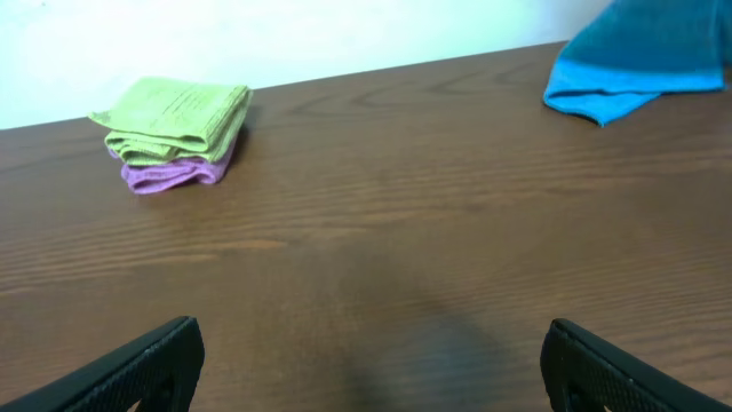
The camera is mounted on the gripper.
In which direction and by how much should the end effector translate sideways to align with the cloth at (174, 119)?
1) right by 0.207m
2) left by 0.207m
2
After a 0.1m push forward along its pointing axis, is the end effector still shy of the cloth at (174, 119)?
1) No
2) Yes
2
